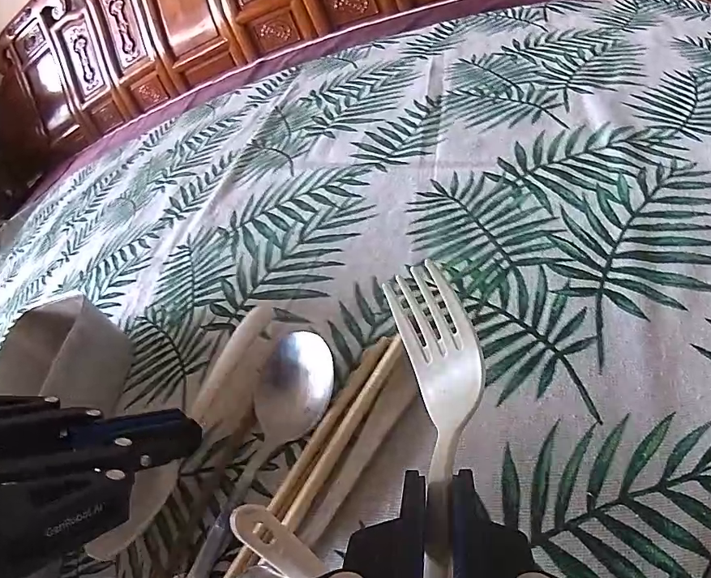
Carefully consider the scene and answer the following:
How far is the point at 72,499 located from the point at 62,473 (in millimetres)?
18

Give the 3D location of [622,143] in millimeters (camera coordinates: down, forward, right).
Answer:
(-95, 265, 157)

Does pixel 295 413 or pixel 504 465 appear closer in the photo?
pixel 504 465

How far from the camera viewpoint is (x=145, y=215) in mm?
480

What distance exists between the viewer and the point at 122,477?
0.16m

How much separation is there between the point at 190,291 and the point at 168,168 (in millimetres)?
272

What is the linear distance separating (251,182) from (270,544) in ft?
1.04

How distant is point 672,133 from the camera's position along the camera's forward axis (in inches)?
10.15

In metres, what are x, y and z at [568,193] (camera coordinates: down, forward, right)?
(-0.055, 0.250, 0.113)

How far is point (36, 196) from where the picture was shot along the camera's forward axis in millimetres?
1451

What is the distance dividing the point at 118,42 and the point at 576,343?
1.67 metres

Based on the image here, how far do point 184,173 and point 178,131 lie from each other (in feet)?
0.58

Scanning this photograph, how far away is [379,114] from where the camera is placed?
407 millimetres

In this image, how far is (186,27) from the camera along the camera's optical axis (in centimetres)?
126.2

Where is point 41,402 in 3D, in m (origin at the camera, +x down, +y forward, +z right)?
(0.046, 0.201, -0.153)

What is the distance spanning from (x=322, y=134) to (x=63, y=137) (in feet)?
5.58

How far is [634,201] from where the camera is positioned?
0.23 metres

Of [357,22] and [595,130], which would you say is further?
[357,22]

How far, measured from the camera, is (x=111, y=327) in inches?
11.90

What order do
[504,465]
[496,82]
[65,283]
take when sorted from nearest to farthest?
[504,465]
[496,82]
[65,283]

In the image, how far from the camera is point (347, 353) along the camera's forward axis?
0.779ft

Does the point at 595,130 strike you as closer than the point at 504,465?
No

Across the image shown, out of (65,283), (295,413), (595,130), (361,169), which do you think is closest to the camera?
(295,413)
